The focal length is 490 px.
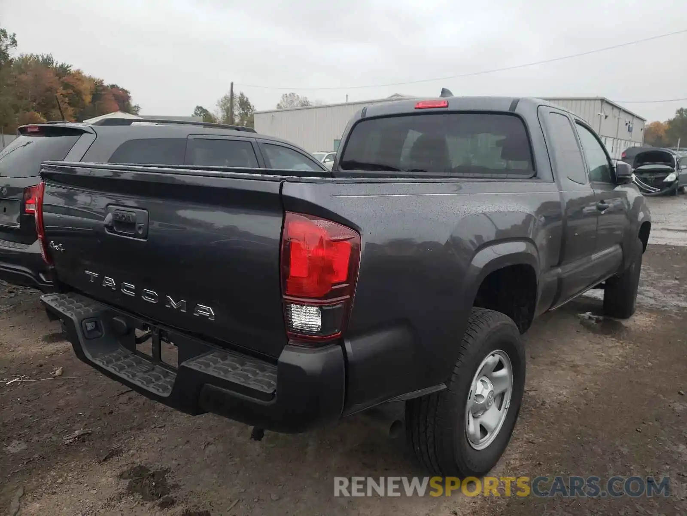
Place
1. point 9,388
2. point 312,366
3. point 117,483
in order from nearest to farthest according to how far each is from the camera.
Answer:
point 312,366, point 117,483, point 9,388

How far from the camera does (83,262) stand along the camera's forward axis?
246 centimetres

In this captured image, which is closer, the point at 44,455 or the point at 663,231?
the point at 44,455

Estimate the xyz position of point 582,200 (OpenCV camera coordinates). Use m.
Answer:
(1.64, -0.39, 3.38)

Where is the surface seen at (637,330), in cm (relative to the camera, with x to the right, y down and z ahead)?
(276, 68, 463)

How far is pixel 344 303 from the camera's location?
66.0 inches

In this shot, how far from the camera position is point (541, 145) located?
314 centimetres

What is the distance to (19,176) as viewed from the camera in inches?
170

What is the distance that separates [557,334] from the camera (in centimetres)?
455

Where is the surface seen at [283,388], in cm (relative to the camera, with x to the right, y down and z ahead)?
(-20, 44, 167)

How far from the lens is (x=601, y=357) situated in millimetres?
4008

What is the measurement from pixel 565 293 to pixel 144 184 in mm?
2788

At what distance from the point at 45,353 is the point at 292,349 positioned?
3.27m

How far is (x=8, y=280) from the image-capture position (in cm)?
434

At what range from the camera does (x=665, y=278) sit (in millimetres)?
6617

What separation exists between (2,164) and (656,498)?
18.1 feet

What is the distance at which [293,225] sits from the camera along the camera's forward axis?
5.36ft

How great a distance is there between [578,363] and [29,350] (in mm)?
4436

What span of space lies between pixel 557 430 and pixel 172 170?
8.41ft

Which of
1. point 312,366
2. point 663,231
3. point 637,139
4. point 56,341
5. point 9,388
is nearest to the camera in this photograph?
point 312,366

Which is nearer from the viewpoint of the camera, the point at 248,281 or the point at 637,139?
the point at 248,281

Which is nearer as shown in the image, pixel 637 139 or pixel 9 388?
pixel 9 388

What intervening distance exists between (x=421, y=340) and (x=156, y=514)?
1.44 metres
